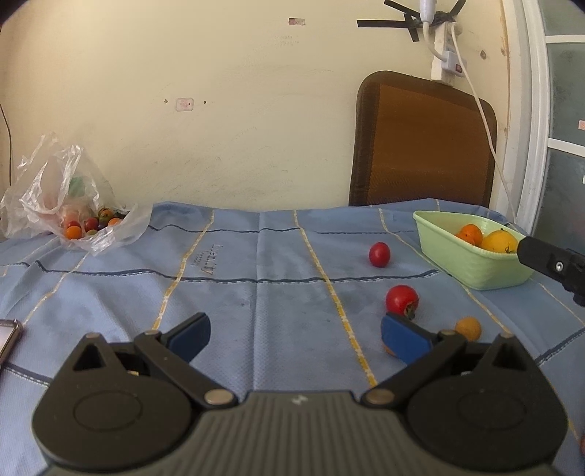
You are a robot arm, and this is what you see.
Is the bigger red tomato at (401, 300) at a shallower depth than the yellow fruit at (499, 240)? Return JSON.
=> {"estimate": true}
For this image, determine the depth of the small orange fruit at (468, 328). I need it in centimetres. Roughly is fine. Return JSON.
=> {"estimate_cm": 19}
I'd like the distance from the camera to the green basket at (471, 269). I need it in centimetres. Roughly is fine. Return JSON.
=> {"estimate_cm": 26}
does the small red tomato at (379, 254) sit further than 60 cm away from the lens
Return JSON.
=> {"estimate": false}
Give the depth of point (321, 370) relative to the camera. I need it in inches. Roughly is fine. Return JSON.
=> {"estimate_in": 7}
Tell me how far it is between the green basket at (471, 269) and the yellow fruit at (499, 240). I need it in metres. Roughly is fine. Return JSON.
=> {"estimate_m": 0.08}
